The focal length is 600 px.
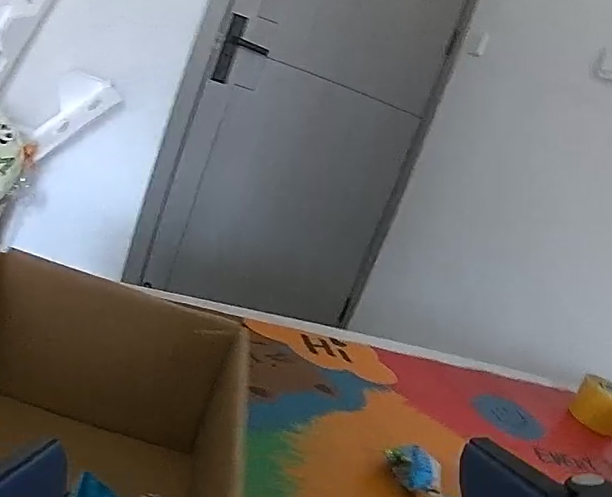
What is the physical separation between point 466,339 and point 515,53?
35.39 inches

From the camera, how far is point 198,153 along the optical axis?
1972mm

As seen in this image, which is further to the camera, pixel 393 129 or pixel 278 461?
pixel 393 129

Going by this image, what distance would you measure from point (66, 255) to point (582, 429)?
5.725 ft

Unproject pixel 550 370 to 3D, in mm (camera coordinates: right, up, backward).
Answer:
(574, -274, -1309)

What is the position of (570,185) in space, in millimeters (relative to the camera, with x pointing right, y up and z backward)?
(665, 167, -1411)

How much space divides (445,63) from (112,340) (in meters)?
1.995

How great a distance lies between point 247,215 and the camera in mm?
2101

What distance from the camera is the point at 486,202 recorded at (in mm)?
1721

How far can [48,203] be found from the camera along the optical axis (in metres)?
1.876

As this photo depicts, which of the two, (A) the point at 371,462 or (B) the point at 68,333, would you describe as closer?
(B) the point at 68,333

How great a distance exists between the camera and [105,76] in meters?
1.796

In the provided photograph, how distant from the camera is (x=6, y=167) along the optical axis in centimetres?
150.7

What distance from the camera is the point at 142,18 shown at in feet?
5.792

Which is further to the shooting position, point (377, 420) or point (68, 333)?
point (377, 420)

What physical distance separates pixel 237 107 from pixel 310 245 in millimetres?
575

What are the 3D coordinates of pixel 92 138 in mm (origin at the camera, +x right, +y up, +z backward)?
(-685, 366, -1851)

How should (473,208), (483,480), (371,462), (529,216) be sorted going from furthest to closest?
(473,208), (529,216), (371,462), (483,480)

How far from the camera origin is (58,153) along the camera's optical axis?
1.831 m

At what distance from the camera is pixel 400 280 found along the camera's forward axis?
206.3 cm

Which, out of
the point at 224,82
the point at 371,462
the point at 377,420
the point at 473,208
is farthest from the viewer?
the point at 224,82

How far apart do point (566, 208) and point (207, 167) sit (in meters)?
1.157

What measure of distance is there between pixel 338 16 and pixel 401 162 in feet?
1.909
